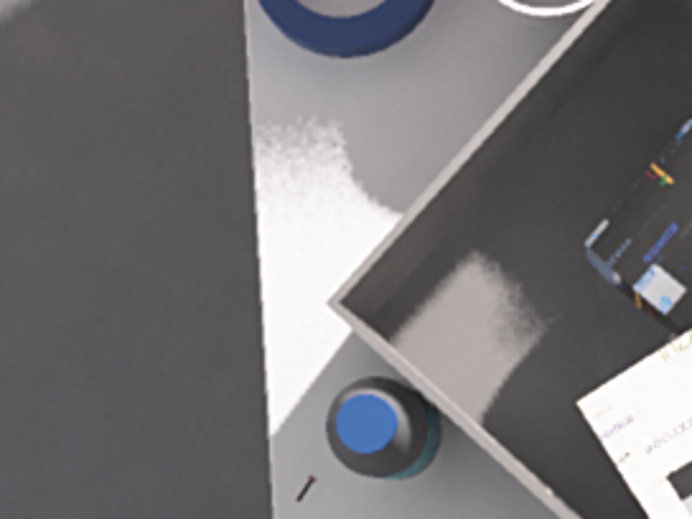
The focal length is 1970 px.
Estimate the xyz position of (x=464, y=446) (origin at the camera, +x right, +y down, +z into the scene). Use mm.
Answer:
(68, 107, 1127)

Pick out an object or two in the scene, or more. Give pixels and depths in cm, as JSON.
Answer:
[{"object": "bottle", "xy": [382, 428], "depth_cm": 99.7}]

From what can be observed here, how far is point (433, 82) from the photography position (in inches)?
45.51

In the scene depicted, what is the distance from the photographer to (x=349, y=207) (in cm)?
115.3

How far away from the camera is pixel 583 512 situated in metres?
1.110

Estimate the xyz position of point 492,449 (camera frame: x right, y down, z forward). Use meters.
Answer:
(0.075, 0.097, 1.005)

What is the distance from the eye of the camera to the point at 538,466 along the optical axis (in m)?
1.117

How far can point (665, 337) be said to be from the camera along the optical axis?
1.114m

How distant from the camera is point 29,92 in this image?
75.38 inches

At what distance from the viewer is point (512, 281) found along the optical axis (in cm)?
113.2

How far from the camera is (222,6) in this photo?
74.76 inches
